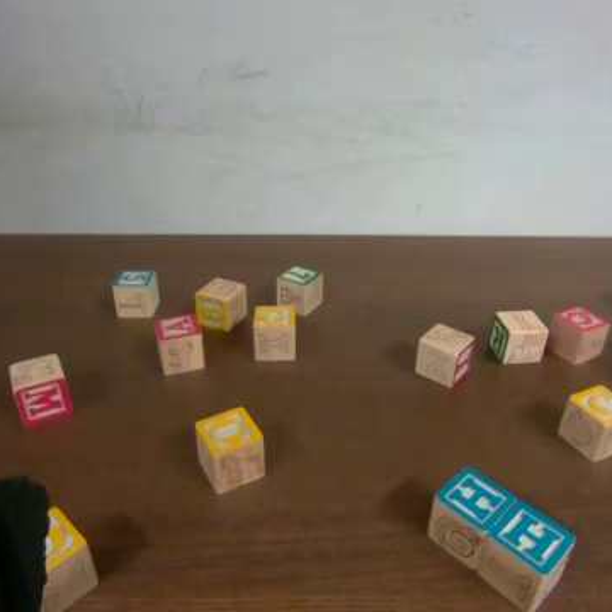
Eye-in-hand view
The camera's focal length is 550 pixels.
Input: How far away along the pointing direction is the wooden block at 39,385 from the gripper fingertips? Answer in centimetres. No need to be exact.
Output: 22 cm
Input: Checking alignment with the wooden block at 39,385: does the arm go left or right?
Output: Left
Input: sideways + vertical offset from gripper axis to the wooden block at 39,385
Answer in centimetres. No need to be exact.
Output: Left: 18 cm, down: 13 cm
